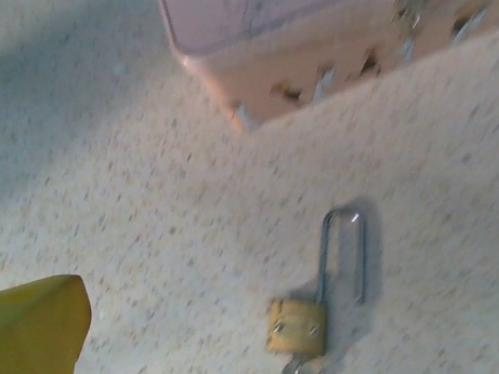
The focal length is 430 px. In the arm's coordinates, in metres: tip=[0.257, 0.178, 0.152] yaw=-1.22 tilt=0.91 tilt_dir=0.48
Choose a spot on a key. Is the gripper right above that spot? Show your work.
Key: at (302, 373)
Going straight down, the gripper lands at: (344, 321)
Gap right in the picture: about -0.023 m
Gap up in the picture: about -0.025 m
Picture right, in the arm's axes = (cos(yaw), sin(yaw)) = (cos(-1.22), sin(-1.22)) = (0.344, -0.939)
Picture up, in the arm's axes = (-sin(yaw), cos(yaw)) = (0.939, 0.344)
Move = gap right * picture right + gap up * picture up = -0.023 * (0.344, -0.939) + (-0.025) * (0.939, 0.344) = (-0.031, 0.013) m
New position = tip + move = (0.257, 0.178) + (-0.031, 0.013) = (0.226, 0.191) m
Distance to move = sqrt((-0.031)^2 + 0.013^2) = 0.034 m
Lined up (within 0.02 m)? 0.034 >= 0.02, so no
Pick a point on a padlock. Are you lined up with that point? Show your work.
Padlock: at (297, 325)
Going straight down, the gripper lands at: (344, 321)
Gap right in the picture: about -0.023 m
Gap up in the picture: about -0.002 m
Picture right, in the arm's axes = (cos(yaw), sin(yaw)) = (cos(-1.22), sin(-1.22)) = (0.344, -0.939)
Picture up, in the arm's axes = (-sin(yaw), cos(yaw)) = (0.939, 0.344)
Move = gap right * picture right + gap up * picture up = -0.023 * (0.344, -0.939) + (-0.002) * (0.939, 0.344) = (-0.010, 0.021) m
New position = tip + move = (0.257, 0.178) + (-0.010, 0.021) = (0.247, 0.199) m
Distance to move = sqrt((-0.010)^2 + 0.021^2) = 0.023 m
Lined up (within 0.02 m)? 0.023 >= 0.02, so no
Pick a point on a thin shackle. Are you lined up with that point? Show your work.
Thin shackle: at (342, 249)
Going straight down, the gripper lands at: (344, 321)
Gap right in the picture: about 0.001 m
Gap up in the picture: about 0.038 m
Picture right, in the arm's axes = (cos(yaw), sin(yaw)) = (cos(-1.22), sin(-1.22)) = (0.344, -0.939)
Picture up, in the arm's axes = (-sin(yaw), cos(yaw)) = (0.939, 0.344)
Move = gap right * picture right + gap up * picture up = 0.001 * (0.344, -0.939) + 0.038 * (0.939, 0.344) = (0.036, 0.012) m
New position = tip + move = (0.257, 0.178) + (0.036, 0.012) = (0.293, 0.190) m
Distance to move = sqrt(0.036^2 + 0.012^2) = 0.038 m
Lined up (within 0.02 m)? 0.038 >= 0.02, so no
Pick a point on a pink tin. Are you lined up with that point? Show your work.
Pink tin: at (377, 5)
Going straight down, the gripper lands at: (344, 321)
Gap right in the picture: about 0.030 m
Gap up in the picture: about 0.143 m
Picture right, in the arm's axes = (cos(yaw), sin(yaw)) = (cos(-1.22), sin(-1.22)) = (0.344, -0.939)
Picture up, in the arm's axes = (-sin(yaw), cos(yaw)) = (0.939, 0.344)
Move = gap right * picture right + gap up * picture up = 0.030 * (0.344, -0.939) + 0.143 * (0.939, 0.344) = (0.145, 0.021) m
New position = tip + move = (0.257, 0.178) + (0.145, 0.021) = (0.402, 0.199) m
Distance to move = sqrt(0.145^2 + 0.021^2) = 0.147 m
Lined up (within 0.02 m)? 0.147 >= 0.02, so no
